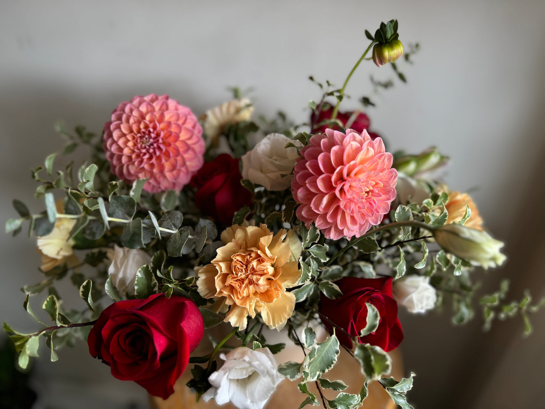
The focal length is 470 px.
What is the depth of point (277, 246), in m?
0.348
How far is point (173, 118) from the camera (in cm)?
41.4
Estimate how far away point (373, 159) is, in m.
0.326
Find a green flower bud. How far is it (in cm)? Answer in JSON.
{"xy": [470, 245], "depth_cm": 27.9}
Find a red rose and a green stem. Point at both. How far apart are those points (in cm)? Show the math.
Red rose: pixel (148, 340), depth ~ 32.2 cm
Green stem: pixel (380, 229), depth ~ 32.1 cm
Offset across the image ~ 17.4 cm
Depth offset = 32.2 - 32.1 = 0.1 cm
Total distance = sqrt(offset across the image**2 + depth offset**2) = sqrt(17.4**2 + 0.1**2) = 17.4 cm
